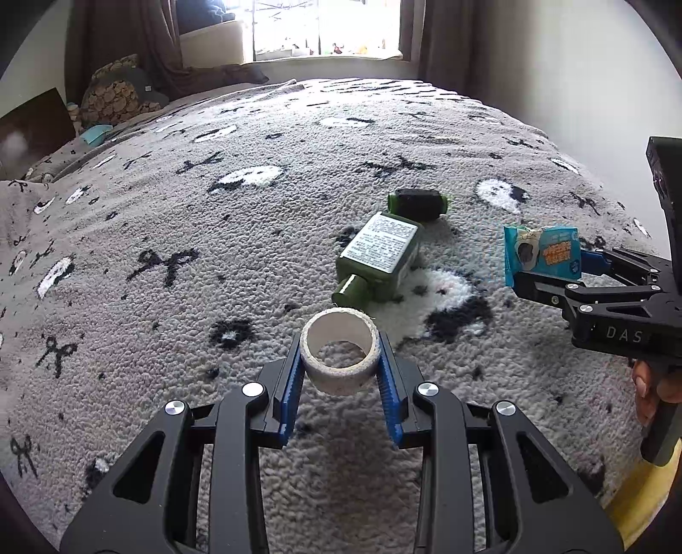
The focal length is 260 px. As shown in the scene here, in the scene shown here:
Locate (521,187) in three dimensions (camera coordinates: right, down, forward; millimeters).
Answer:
(247, -120, 288)

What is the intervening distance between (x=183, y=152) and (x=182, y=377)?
0.423 metres

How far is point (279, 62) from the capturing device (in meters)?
1.086

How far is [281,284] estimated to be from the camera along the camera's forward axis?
0.597 ft

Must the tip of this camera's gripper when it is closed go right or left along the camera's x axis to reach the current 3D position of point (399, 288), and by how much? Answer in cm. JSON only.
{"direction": "right", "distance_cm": 3.9}

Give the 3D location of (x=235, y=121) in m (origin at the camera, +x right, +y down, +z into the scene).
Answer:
(-0.233, -0.333, 0.468)

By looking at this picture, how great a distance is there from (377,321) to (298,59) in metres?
1.576

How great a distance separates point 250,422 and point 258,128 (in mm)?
482

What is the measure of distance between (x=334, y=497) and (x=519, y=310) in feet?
0.569

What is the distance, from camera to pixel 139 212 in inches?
10.10

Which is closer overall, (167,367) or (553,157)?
(167,367)

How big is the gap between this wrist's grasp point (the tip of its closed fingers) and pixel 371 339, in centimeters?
2.8

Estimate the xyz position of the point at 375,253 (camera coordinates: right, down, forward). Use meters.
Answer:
(0.021, -0.013, 0.164)

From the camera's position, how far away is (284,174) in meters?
0.284

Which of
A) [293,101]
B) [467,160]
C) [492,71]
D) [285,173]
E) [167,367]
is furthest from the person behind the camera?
[492,71]

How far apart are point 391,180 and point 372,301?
0.547ft

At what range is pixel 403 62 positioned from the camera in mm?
1192

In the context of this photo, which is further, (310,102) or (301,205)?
(310,102)

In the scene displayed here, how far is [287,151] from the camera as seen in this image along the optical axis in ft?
1.106

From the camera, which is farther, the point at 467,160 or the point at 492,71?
the point at 492,71

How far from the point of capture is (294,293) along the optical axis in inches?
6.89

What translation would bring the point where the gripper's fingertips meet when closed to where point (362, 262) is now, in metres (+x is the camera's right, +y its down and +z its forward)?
(0.013, -0.042, 0.029)

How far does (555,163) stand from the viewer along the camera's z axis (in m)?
0.377

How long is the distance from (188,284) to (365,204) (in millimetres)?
173

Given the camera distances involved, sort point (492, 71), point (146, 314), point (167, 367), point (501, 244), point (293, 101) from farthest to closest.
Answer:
point (492, 71), point (293, 101), point (501, 244), point (146, 314), point (167, 367)

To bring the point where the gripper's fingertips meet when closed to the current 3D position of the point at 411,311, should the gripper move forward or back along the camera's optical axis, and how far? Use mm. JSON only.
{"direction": "forward", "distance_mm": 34}

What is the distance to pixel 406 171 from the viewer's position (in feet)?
0.956
